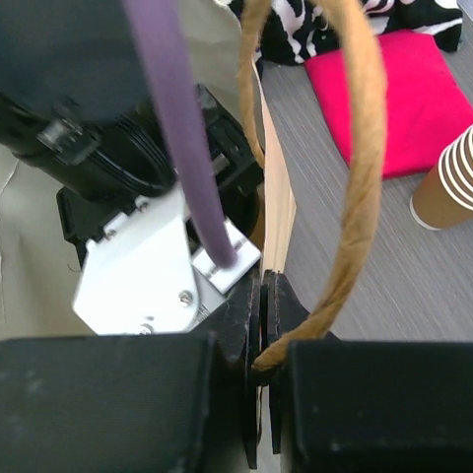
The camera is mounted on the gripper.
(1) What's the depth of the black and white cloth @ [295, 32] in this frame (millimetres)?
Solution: The camera is 501 mm from the black and white cloth @ [295, 32].
